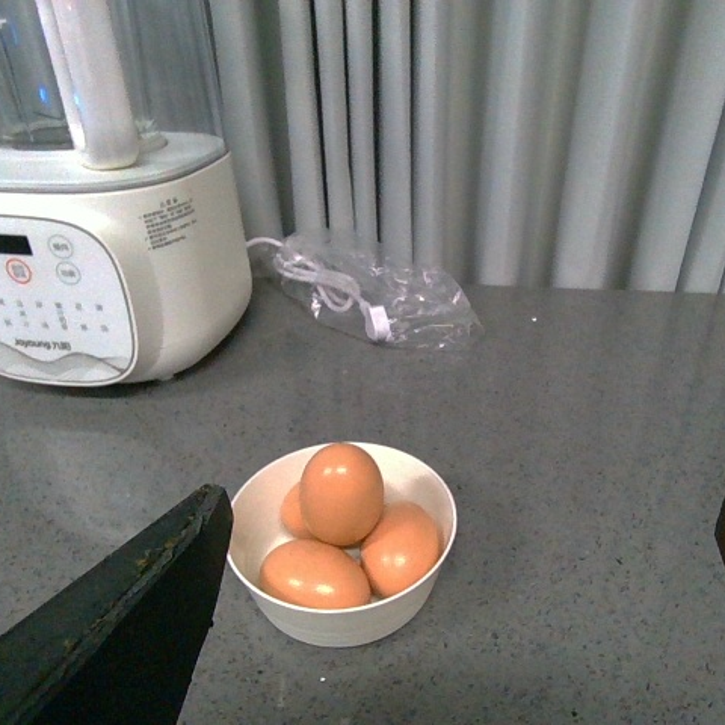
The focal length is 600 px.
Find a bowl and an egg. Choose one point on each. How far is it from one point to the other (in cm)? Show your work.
Bowl: pixel (340, 620), depth ≈ 27.5 cm
Egg: pixel (342, 493), depth ≈ 29.7 cm
Difference in the image plane ≈ 5.4 cm
Depth difference = 29.7 − 27.5 = 2.2 cm
Straight-line distance = √(difference in the image plane² + depth difference²) = √(5.4² + 2.2²) = 5.8 cm
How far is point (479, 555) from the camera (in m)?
0.35
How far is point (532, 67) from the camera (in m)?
0.59
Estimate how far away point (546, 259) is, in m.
0.72
